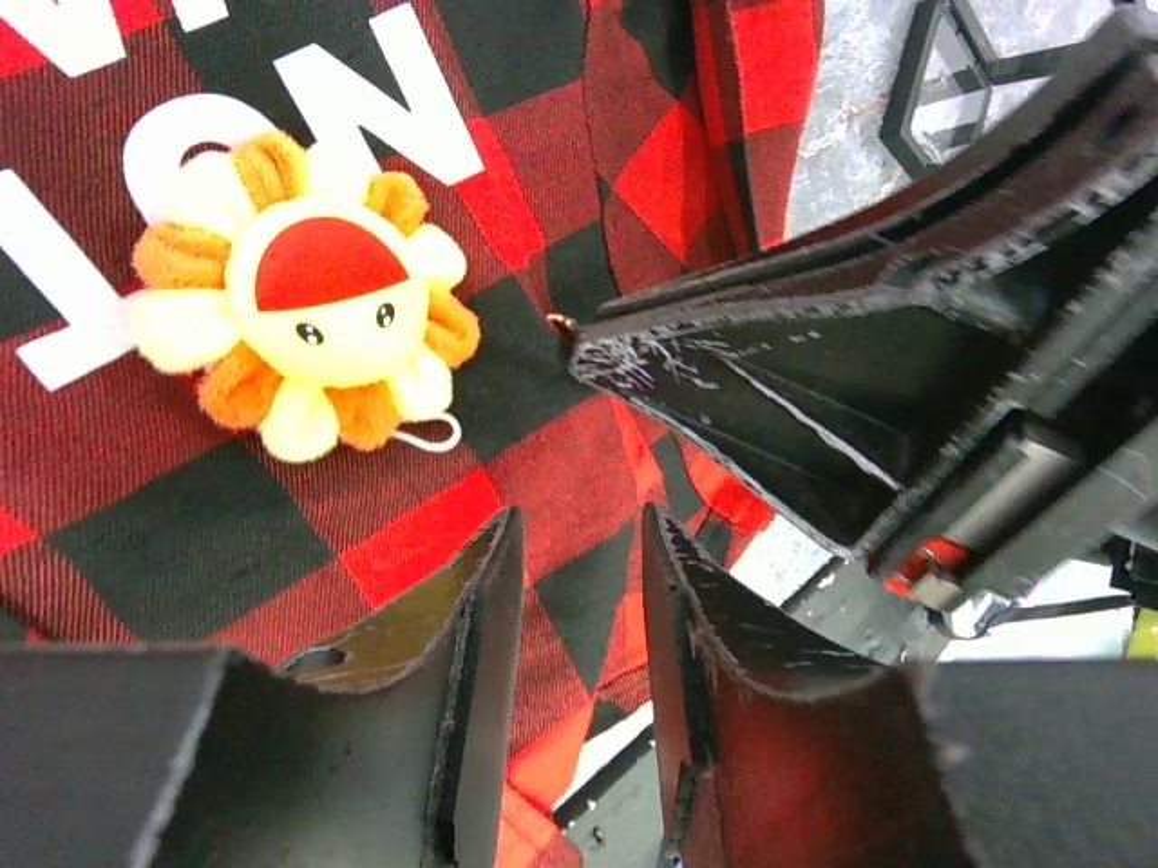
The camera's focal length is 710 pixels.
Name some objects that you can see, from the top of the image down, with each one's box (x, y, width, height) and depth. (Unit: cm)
1. red black checkered cloth: [0, 0, 821, 866], 21.0 cm
2. yellow flower plush toy: [130, 134, 349, 329], 14.0 cm

